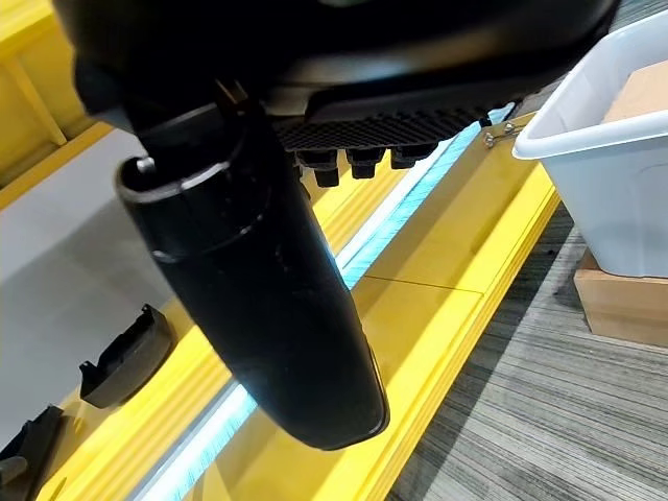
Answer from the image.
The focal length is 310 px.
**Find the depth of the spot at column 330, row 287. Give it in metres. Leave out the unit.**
0.07

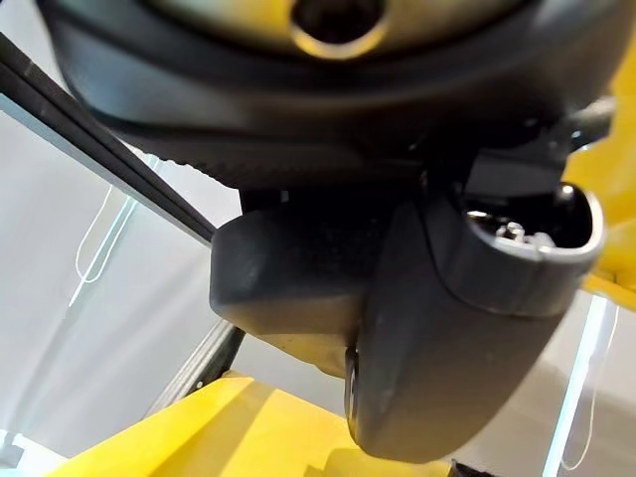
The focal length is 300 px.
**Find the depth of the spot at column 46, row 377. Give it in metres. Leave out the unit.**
0.76

